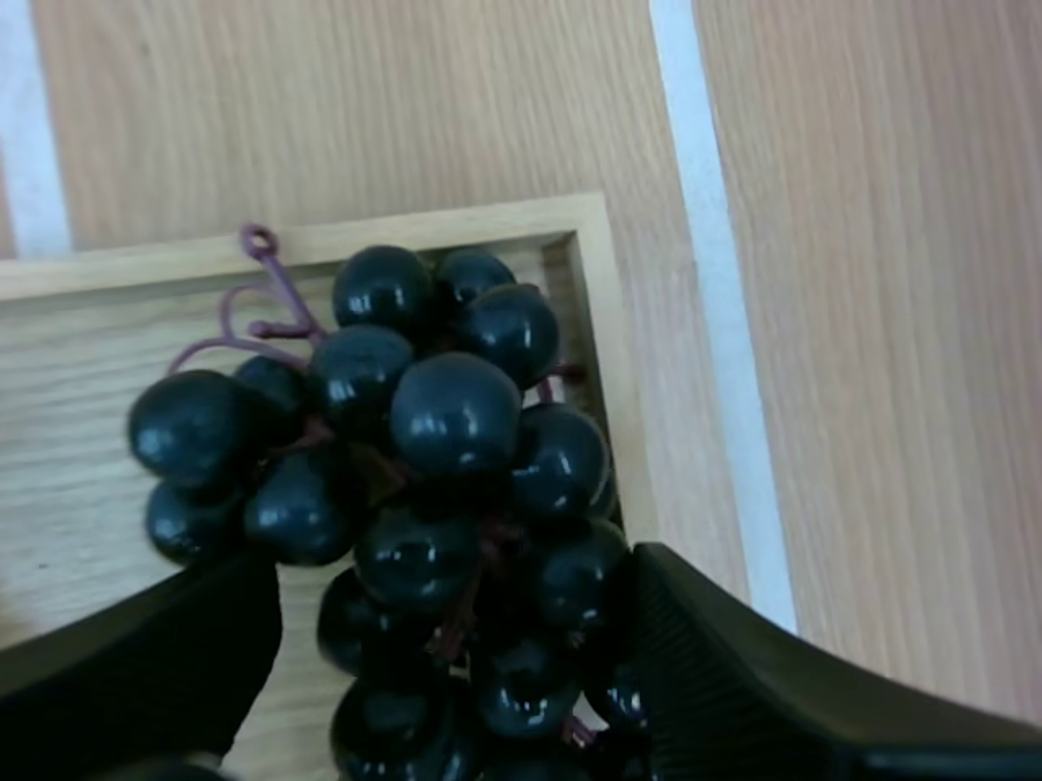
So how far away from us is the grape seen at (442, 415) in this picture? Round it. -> About 9 centimeters
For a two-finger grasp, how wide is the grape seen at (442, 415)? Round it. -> About 2 centimeters
